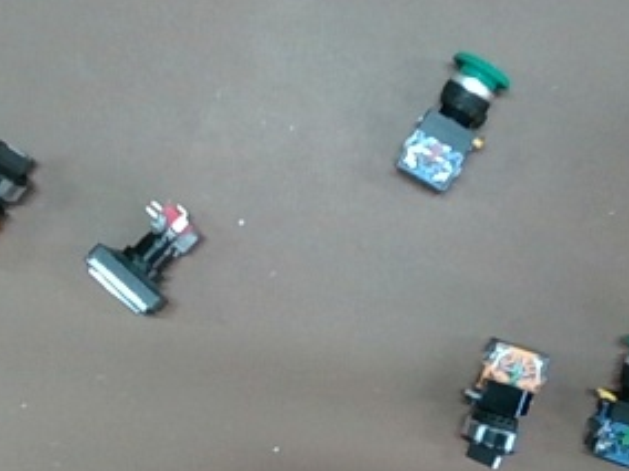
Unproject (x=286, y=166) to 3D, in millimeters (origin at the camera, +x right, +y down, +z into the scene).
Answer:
(-16, -41, 539)

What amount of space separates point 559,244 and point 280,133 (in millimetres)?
186

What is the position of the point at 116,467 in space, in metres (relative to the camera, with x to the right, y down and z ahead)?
(-0.127, 0.149, 0.545)

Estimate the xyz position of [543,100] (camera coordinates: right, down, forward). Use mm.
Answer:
(142, -83, 531)

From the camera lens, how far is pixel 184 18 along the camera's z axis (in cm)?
54.2

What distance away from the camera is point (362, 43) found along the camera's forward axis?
537mm

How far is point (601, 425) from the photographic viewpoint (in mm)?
512

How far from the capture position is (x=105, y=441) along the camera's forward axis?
1.789ft

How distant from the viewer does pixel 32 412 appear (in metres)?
0.55

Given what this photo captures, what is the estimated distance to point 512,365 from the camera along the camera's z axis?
513 mm

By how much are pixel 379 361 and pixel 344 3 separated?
8.73 inches

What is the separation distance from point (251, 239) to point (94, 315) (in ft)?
0.36

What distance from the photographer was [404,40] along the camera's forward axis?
53.5cm

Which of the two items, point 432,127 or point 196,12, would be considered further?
point 196,12

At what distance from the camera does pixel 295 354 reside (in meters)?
0.54

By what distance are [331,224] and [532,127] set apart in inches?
5.44

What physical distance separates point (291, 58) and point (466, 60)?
0.11m

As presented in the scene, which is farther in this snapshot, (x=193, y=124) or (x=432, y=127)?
(x=193, y=124)

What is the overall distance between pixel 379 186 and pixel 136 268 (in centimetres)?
15.6

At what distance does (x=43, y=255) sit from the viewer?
0.55m
